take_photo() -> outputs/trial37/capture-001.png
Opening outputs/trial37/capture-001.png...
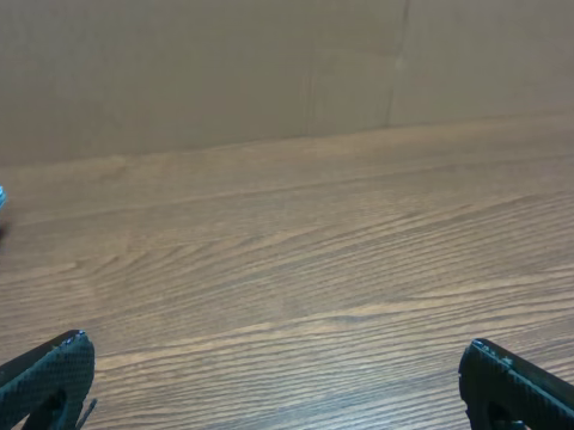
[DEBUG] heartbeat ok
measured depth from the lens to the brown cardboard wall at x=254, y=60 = 56 cm
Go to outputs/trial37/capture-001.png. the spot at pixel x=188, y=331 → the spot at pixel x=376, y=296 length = 16 cm
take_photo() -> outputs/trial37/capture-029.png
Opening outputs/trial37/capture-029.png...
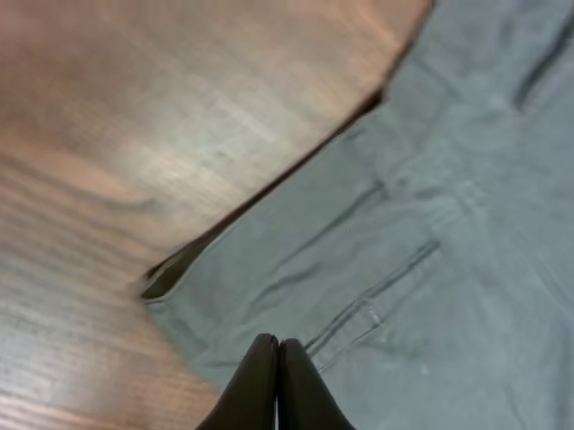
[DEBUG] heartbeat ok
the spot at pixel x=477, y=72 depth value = 27 cm
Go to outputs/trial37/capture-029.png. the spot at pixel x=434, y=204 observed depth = 28 cm
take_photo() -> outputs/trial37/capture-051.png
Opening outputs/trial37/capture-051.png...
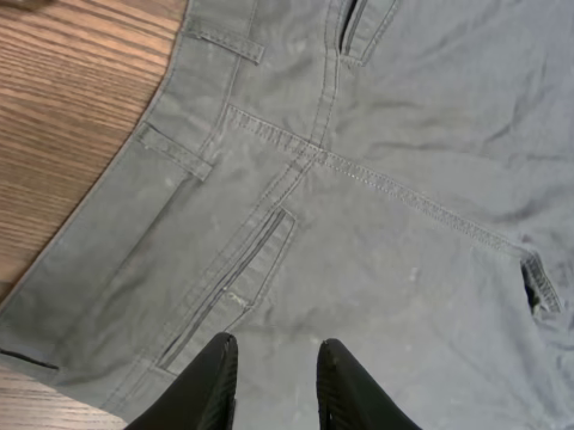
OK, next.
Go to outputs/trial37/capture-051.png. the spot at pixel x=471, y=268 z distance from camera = 32 cm
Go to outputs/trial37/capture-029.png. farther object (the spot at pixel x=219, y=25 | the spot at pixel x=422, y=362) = The spot at pixel x=422, y=362
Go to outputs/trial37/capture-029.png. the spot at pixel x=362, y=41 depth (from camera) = 23 cm
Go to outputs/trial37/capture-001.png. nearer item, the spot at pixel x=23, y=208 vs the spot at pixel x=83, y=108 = The spot at pixel x=23, y=208
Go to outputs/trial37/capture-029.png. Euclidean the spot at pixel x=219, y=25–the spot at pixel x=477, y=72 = 18 cm
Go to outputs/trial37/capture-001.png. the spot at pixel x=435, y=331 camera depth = 31 cm
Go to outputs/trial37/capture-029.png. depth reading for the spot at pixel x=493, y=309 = 32 cm
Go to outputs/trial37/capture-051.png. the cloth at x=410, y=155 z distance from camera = 29 cm
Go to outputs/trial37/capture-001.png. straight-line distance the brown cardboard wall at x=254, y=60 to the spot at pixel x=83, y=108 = 25 cm
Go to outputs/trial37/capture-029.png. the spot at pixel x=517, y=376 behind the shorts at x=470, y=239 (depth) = 5 cm
